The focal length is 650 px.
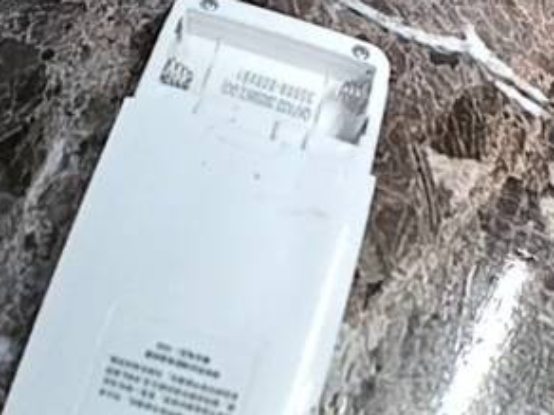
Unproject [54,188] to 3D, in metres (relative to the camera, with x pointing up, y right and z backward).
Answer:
(0.005, -0.049, -0.137)

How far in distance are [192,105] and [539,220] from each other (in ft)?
0.296

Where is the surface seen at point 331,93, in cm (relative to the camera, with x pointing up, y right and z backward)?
(2.6, 1.2, -14.6)

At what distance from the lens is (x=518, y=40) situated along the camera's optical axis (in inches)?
6.94

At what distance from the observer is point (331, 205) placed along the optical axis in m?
0.128

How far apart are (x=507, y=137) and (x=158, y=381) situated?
0.357 feet

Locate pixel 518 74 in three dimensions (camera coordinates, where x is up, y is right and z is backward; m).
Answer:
(0.037, 0.068, -0.172)

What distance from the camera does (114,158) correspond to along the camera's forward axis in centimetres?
12.5

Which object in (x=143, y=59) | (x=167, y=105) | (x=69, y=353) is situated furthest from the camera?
(x=143, y=59)

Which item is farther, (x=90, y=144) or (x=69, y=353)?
(x=90, y=144)

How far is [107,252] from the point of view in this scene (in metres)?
0.117

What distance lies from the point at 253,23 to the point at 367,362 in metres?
0.079

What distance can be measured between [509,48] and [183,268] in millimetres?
116

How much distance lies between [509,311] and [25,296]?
11.0 cm

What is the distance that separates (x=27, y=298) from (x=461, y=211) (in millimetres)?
101

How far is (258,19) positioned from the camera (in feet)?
0.476

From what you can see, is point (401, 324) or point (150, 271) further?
point (401, 324)

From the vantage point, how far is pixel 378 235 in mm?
147

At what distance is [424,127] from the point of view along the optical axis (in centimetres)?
15.9

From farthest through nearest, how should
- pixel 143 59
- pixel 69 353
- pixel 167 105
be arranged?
pixel 143 59, pixel 167 105, pixel 69 353

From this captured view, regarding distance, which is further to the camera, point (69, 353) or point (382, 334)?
point (382, 334)

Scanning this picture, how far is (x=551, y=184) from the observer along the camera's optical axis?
0.161 m

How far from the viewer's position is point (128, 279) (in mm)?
116
